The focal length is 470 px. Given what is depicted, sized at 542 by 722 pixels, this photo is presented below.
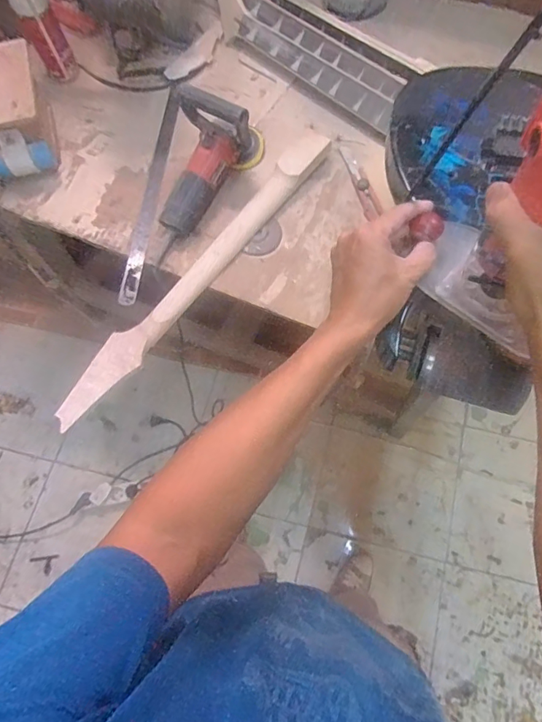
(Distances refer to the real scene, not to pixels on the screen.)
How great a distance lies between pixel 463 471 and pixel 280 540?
1.894 feet

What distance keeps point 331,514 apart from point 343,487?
3.38 inches

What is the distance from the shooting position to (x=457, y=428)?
1369 millimetres

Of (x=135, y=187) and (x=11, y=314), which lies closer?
(x=135, y=187)

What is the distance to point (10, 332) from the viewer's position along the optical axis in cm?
163.5

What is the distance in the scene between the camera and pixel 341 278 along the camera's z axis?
0.420m

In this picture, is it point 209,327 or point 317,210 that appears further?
point 209,327

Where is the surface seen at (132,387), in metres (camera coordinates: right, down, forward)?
(-0.423, 0.083, 1.493)

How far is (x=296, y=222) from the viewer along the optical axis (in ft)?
2.827

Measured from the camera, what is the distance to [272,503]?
1413 mm

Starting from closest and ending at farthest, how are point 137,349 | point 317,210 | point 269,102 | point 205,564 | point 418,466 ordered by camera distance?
point 205,564
point 137,349
point 317,210
point 269,102
point 418,466

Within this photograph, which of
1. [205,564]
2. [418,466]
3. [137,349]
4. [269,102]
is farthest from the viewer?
[418,466]

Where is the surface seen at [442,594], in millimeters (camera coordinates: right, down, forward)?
(470, 638, 1239)

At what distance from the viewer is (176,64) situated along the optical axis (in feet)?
3.248

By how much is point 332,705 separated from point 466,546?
3.663 ft

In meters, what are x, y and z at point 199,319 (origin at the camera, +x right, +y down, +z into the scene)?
(-0.177, -0.106, 1.209)

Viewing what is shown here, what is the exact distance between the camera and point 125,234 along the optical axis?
890 mm

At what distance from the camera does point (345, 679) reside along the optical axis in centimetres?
36.2

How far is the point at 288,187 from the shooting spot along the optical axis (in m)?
0.851

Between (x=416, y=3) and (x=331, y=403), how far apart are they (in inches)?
40.71

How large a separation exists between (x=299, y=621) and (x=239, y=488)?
18.4 cm

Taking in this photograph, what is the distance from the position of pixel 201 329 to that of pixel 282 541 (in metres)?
0.646

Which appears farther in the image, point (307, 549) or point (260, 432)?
point (307, 549)
